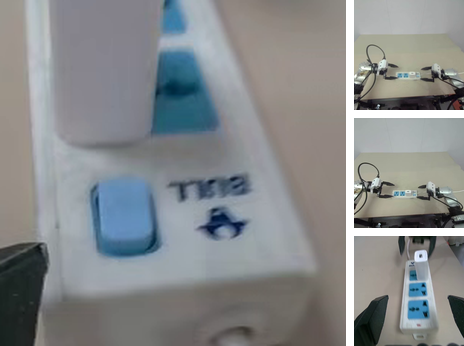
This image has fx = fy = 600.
* **estimated depth of the small blue switch at 124,217:** 128 mm
* **the white charger at 103,6 distance from viewpoint:** 121 mm
* **point 31,314 depth:** 93 mm
